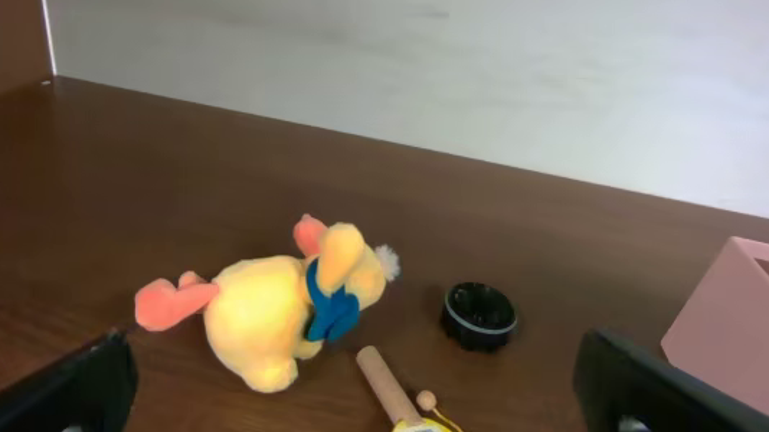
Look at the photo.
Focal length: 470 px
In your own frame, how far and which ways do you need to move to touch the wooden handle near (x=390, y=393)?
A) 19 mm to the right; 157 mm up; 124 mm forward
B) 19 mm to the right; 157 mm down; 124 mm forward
B)
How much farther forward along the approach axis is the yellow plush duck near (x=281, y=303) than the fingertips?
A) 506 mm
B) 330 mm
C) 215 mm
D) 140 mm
D)
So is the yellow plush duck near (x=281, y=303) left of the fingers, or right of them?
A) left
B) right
A)
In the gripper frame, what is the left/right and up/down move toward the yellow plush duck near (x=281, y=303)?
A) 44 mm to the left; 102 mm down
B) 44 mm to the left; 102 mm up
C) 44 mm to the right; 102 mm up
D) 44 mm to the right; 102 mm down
A)
